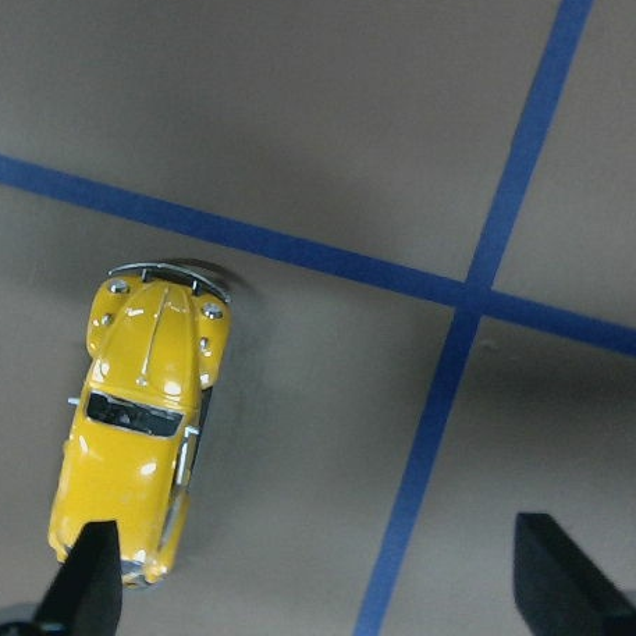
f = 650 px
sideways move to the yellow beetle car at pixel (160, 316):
4.7 centimetres left
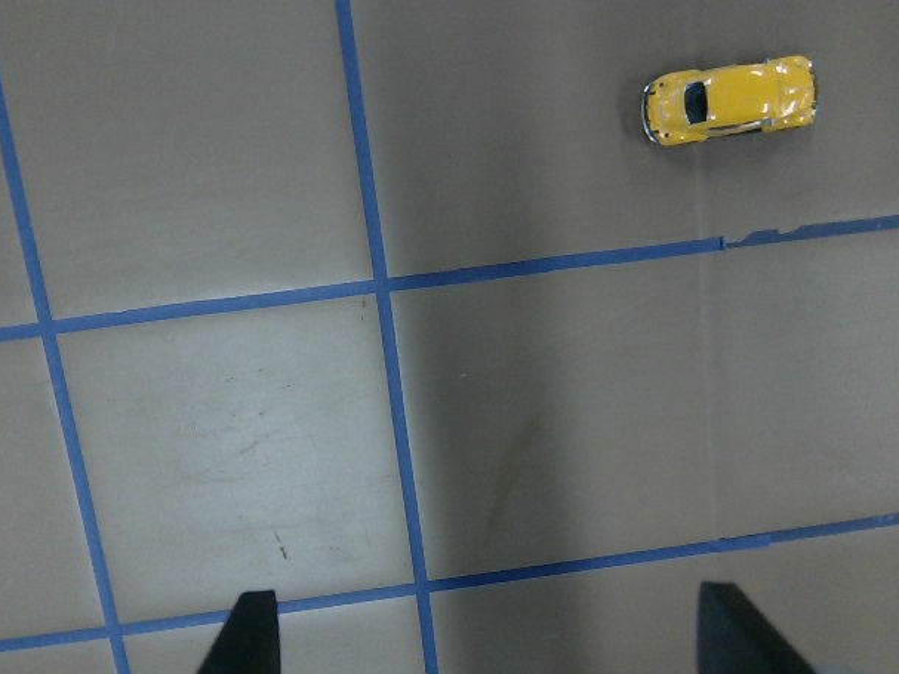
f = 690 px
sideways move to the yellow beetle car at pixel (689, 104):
15.9 centimetres right
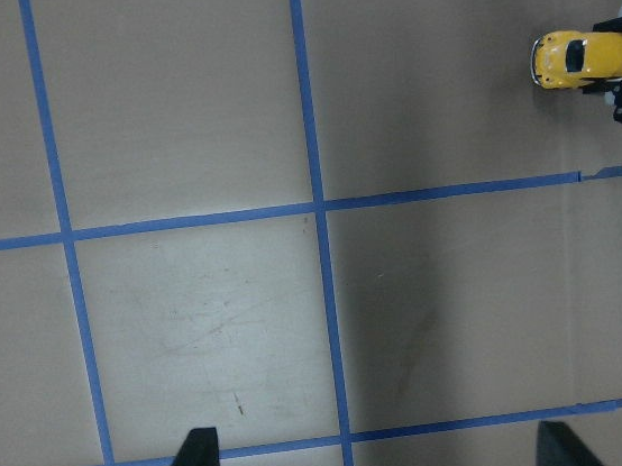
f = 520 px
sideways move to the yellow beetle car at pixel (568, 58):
18.1 centimetres right
